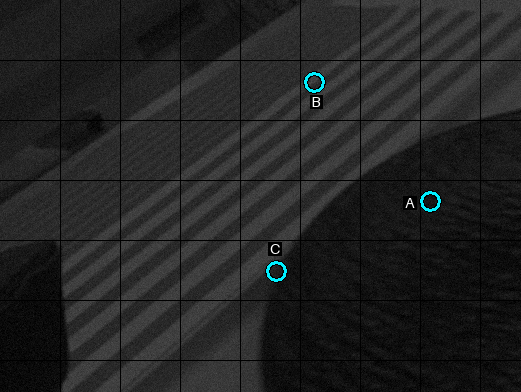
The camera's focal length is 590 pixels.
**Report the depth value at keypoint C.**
Roughly 25.8cm.

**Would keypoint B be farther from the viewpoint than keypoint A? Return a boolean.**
true

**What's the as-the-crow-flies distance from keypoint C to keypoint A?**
Looks like 7.2cm.

